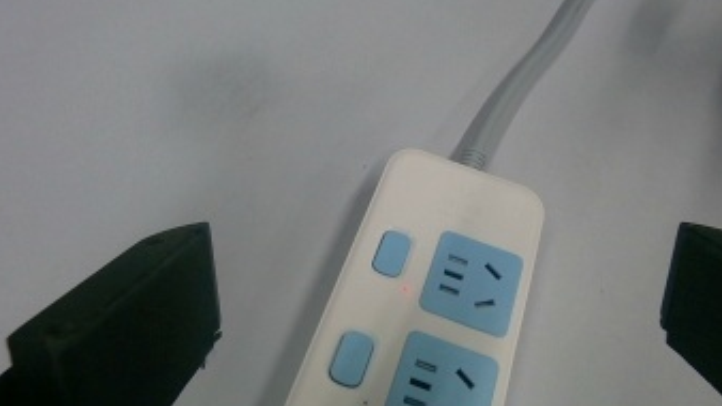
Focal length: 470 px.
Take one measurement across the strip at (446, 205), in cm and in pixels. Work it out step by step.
Physical span ≈ 6.9 cm
Edge pixels: (380, 178), (536, 243)
Span in the image = √((536 − 380)² + (243 − 178)²) = 169 px
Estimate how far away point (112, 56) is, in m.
0.246
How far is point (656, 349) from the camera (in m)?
0.204
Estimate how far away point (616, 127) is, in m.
0.258
